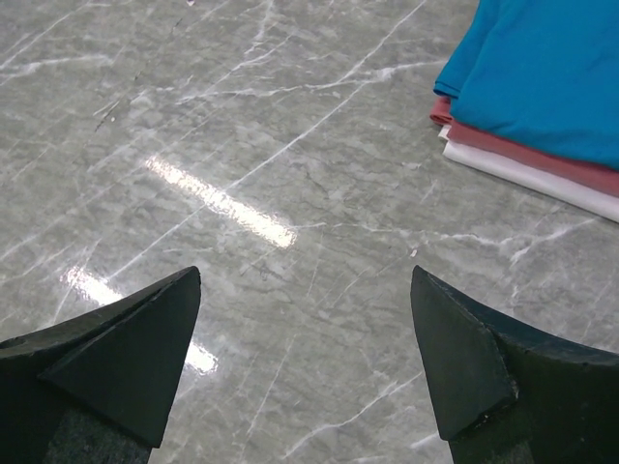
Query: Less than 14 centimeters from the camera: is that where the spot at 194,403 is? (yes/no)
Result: no
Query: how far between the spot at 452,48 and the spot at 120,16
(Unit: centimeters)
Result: That's roughly 36.4 centimeters.
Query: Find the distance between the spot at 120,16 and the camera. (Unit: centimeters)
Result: The depth is 42.1 centimeters.
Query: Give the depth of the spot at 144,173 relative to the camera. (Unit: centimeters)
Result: It's 37.2 centimeters away.
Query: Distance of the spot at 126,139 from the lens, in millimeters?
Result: Approximately 382 millimeters.
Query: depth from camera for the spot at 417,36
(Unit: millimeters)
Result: 392 millimeters or so.
